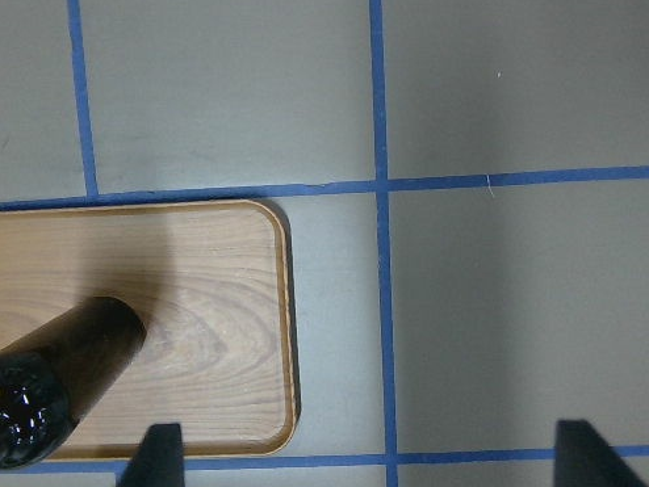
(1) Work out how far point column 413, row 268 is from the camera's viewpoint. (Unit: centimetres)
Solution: Approx. 50.9 cm
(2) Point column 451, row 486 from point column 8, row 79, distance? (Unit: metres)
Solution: Approx. 0.508 m
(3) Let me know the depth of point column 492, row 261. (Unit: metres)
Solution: Approx. 0.506 m
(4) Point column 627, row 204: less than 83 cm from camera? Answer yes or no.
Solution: Yes
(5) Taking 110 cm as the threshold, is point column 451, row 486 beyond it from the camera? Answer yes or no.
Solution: No
